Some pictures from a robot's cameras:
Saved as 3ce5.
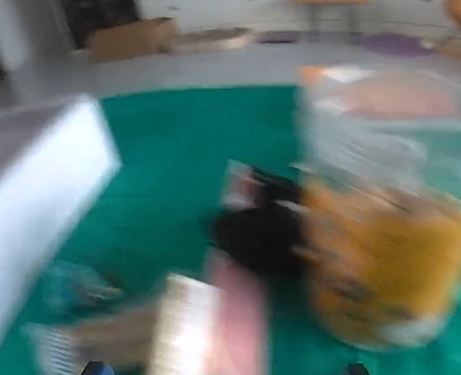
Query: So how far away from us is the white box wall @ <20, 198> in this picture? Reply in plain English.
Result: The white box wall @ <20, 198> is at a depth of 333 millimetres.
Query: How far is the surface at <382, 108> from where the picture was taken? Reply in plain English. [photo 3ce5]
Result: The z-distance from the camera to the surface at <382, 108> is 183 millimetres.
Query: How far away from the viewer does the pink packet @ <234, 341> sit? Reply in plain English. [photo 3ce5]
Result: The depth of the pink packet @ <234, 341> is 216 millimetres.
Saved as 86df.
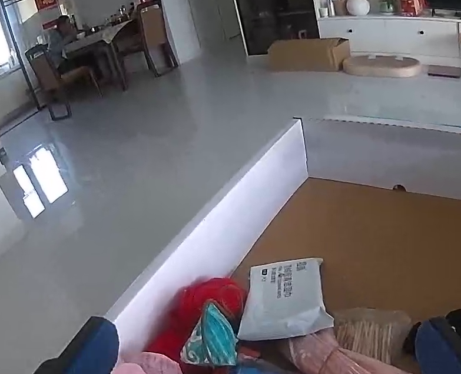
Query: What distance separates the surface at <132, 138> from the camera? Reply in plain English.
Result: The distance between the lens and the surface at <132, 138> is 2432 millimetres.
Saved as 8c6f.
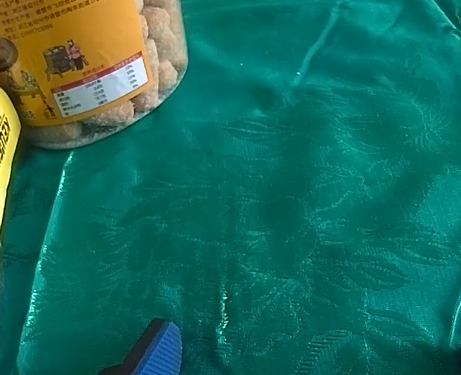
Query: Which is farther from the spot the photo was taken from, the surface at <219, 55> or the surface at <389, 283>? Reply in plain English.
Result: Between the surface at <219, 55> and the surface at <389, 283>, the one lying at greater depth is the surface at <219, 55>.
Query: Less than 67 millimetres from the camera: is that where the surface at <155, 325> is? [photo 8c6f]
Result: no
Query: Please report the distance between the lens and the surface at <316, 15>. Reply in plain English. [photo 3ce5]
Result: Relative to the camera, the surface at <316, 15> sits at a depth of 2555 millimetres.
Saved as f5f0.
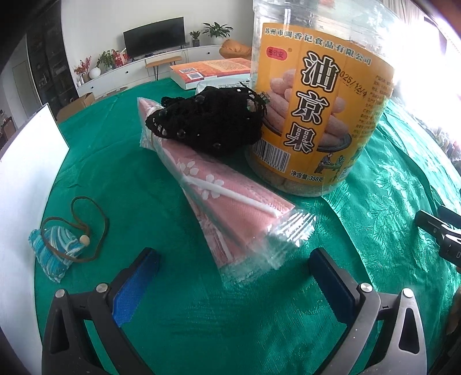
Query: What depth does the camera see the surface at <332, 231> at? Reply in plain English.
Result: The scene depth at the surface at <332, 231> is 117 millimetres.
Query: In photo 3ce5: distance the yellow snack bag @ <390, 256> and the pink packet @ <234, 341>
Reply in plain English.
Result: The pink packet @ <234, 341> lies at a distance from the yellow snack bag @ <390, 256> of about 99 millimetres.
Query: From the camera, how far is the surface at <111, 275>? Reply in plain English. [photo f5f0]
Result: The surface at <111, 275> appears at a camera distance of 96 millimetres.
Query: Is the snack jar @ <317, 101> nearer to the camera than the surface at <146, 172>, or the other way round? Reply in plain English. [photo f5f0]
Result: Between the surface at <146, 172> and the snack jar @ <317, 101>, the lens is nearest to the snack jar @ <317, 101>.
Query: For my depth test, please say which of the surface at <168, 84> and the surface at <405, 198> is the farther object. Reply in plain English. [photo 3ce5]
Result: Comparing the surface at <168, 84> with the surface at <405, 198>, the object at greater depth is the surface at <168, 84>.
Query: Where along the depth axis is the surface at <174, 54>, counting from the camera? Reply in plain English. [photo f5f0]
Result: The camera sees the surface at <174, 54> at a depth of 1749 millimetres.
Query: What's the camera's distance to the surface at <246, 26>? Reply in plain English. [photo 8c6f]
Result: From the look of it, the surface at <246, 26> is 252 millimetres from the camera.
